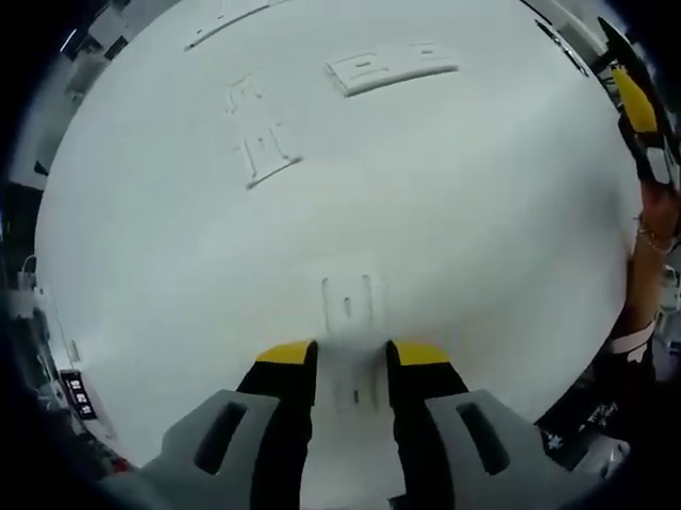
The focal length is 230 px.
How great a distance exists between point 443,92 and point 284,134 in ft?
0.400

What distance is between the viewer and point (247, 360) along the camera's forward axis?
0.383 ft

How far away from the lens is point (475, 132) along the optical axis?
127 millimetres

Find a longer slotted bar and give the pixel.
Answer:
[392, 66]

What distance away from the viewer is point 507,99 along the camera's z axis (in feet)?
0.417

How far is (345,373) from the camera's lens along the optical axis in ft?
0.389

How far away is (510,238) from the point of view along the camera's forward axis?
123 mm

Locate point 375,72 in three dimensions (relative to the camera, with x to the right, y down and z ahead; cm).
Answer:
(1.8, -12.9, 12.6)

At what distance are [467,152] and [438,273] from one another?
8.4cm

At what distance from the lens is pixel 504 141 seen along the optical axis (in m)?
0.126

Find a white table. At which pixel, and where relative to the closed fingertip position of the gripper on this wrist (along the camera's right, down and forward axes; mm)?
(500, 244), offset (101, -53, -1)

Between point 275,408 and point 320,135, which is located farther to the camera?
point 320,135

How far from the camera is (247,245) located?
0.126m

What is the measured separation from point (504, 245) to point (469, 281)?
3.6 centimetres

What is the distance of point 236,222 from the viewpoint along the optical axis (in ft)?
0.418

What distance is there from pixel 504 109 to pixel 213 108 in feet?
0.806

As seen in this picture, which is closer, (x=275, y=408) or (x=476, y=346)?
(x=275, y=408)

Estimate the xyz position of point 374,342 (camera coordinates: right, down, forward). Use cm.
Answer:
(1.4, 5.4, 12.0)
